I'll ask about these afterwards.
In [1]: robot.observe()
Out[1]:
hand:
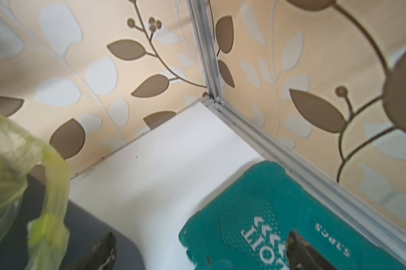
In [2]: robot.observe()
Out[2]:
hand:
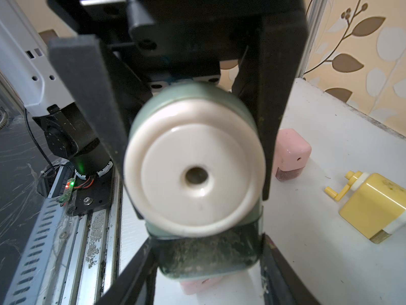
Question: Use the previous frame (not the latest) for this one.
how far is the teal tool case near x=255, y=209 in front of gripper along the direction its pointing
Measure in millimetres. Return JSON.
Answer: {"estimate_mm": 125}

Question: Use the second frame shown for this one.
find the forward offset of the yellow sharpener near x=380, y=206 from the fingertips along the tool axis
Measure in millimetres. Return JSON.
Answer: {"estimate_mm": 122}

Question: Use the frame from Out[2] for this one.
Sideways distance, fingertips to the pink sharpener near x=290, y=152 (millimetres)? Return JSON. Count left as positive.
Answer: {"left_mm": -144}

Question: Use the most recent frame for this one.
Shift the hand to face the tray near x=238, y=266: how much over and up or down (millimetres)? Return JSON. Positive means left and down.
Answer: {"left_mm": -16, "down_mm": 8}

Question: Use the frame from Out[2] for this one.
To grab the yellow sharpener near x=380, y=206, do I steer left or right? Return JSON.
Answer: {"estimate": "right"}

